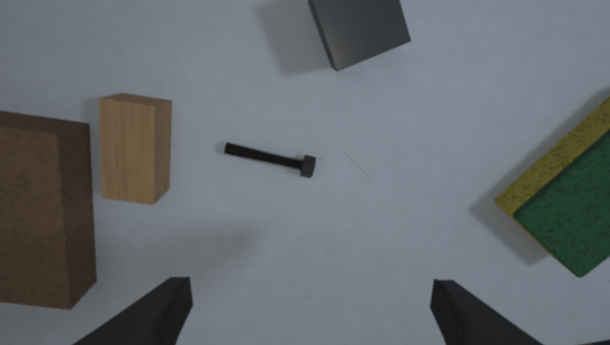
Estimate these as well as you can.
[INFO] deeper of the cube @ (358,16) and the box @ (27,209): The box
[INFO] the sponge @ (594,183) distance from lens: 19 centimeters
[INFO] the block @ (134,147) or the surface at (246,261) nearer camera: The block @ (134,147)
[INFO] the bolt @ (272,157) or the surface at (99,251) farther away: The surface at (99,251)
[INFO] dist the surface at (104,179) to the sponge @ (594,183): 28 centimeters
